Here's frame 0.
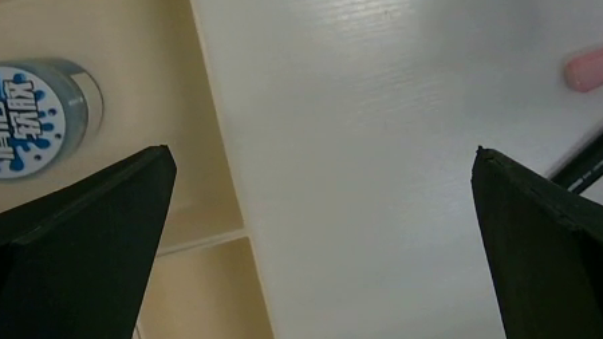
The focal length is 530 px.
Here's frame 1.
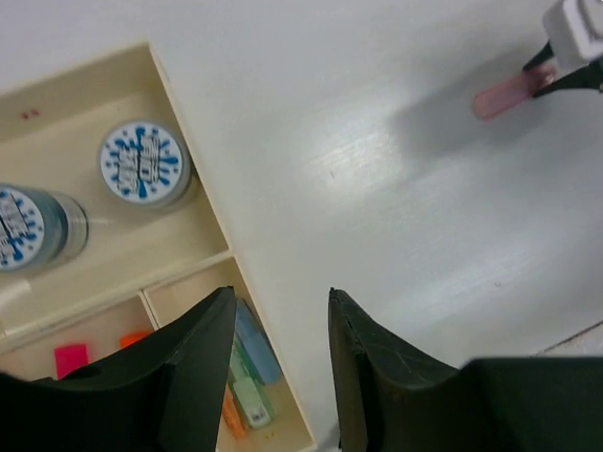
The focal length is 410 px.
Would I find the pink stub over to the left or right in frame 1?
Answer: right
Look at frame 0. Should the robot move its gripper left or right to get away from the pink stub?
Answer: left
